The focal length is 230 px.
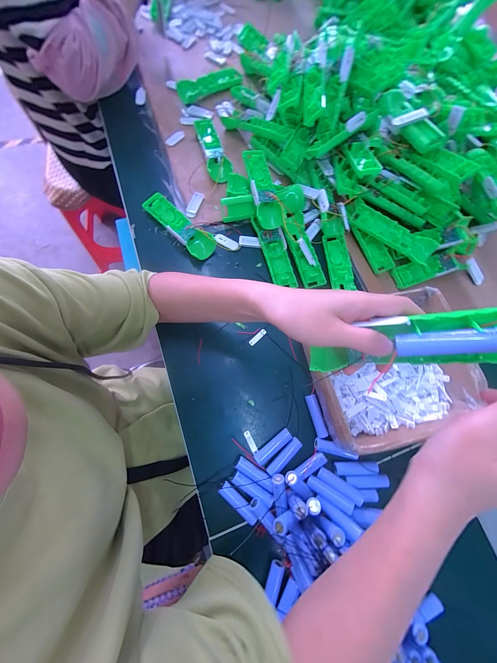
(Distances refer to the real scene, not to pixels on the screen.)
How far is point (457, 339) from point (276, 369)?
262 mm

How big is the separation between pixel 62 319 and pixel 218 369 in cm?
22.6

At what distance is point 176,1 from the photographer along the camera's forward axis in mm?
625

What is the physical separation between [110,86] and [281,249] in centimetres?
53.4

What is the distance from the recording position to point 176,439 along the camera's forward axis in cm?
45.3

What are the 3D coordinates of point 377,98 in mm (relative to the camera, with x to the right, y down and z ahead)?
(275, -495, 494)

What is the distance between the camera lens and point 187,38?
2.025ft

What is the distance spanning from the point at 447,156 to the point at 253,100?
1.406 ft

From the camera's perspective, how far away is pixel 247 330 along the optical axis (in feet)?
1.369

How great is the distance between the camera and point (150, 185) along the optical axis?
1.589ft

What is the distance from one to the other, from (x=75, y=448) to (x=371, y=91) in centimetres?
79.4

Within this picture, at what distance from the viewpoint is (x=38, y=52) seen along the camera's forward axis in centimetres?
42.3

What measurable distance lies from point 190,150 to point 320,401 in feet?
1.882

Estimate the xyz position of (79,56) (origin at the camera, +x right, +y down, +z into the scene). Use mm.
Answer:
(-321, -522, 440)

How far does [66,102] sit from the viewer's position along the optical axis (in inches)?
21.97

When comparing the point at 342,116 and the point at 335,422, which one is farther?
the point at 342,116

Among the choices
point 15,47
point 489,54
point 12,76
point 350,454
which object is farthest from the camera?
point 489,54

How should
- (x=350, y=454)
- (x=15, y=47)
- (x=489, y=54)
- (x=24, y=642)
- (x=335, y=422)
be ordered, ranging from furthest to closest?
(x=489, y=54)
(x=15, y=47)
(x=350, y=454)
(x=335, y=422)
(x=24, y=642)

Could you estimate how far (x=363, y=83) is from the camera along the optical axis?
47.9 cm

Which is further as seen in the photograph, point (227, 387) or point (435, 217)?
point (435, 217)

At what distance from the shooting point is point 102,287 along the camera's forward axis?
0.279 m

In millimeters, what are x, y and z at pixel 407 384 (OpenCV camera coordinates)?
(259, 86, 378)
